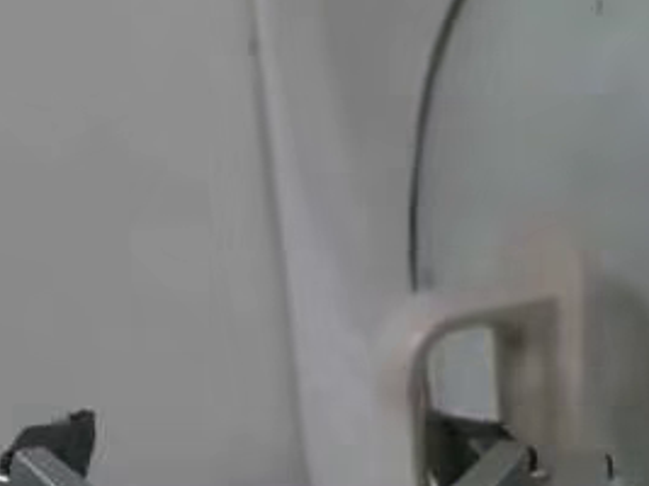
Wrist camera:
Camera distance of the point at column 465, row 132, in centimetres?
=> 28.7
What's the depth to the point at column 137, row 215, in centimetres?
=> 59.8
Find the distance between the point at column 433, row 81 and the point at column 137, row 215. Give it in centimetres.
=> 34.7
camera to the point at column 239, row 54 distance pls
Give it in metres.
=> 0.600
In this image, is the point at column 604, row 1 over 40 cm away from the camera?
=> no
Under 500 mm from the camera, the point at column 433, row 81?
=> yes
